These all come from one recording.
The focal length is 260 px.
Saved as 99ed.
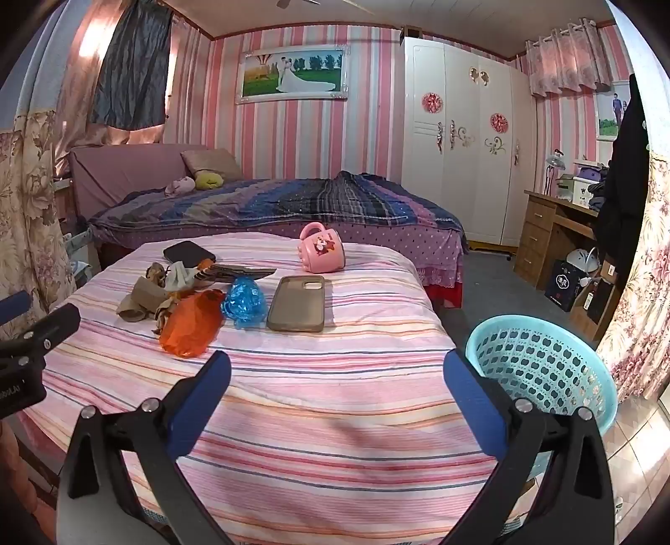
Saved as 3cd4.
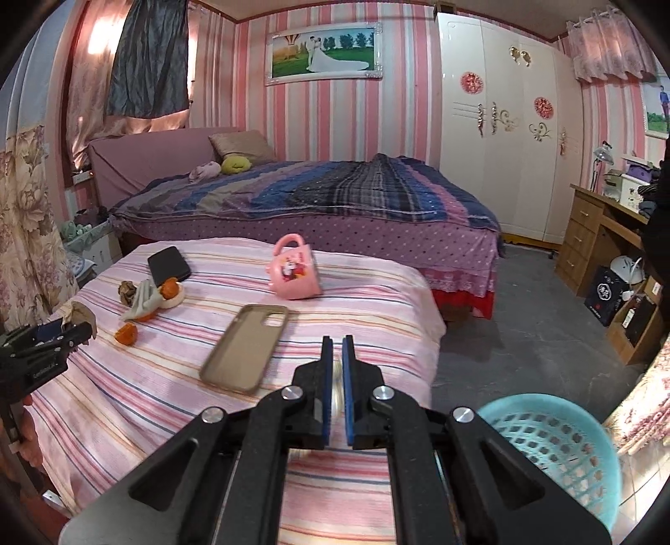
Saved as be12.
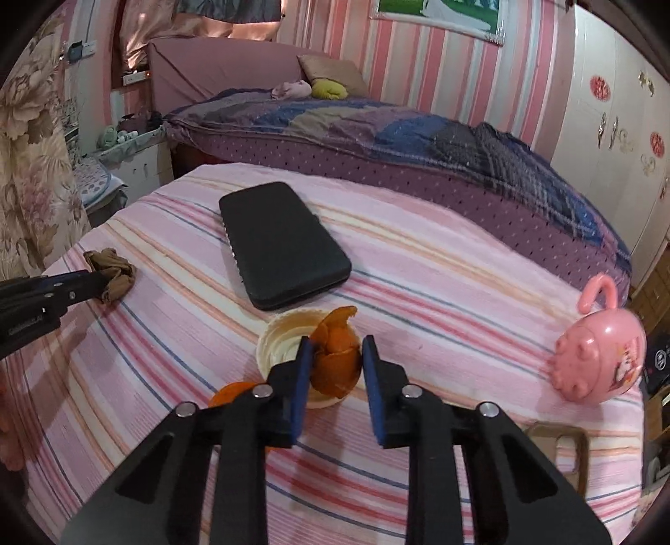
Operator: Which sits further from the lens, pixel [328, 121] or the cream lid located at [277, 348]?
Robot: Pixel [328, 121], by depth.
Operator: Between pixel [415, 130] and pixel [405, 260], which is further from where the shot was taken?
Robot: Probably pixel [415, 130].
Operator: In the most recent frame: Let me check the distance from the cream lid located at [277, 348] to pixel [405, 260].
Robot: Estimated: 0.13 metres.
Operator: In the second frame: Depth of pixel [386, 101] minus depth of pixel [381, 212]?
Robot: Pixel [386, 101] is 1.36 metres farther back.
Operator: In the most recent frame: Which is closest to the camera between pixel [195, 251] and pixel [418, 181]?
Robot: Pretty sure it's pixel [195, 251].
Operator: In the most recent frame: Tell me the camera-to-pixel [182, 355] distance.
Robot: About 0.14 metres.
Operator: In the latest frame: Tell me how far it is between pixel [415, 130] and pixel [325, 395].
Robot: 0.86 metres
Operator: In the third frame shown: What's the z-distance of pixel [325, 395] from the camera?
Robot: Looks like 0.12 metres.
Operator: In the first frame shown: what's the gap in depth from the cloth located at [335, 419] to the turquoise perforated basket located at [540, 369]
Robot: It's 0.11 metres farther away.
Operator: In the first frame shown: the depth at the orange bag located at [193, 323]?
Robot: The depth is 0.29 metres.
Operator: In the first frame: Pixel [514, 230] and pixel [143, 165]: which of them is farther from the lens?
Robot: Pixel [514, 230] is farther.
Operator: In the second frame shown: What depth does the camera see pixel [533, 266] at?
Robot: It's roughly 1.62 metres from the lens.
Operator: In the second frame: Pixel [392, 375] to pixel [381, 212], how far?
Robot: Close to 0.70 metres.
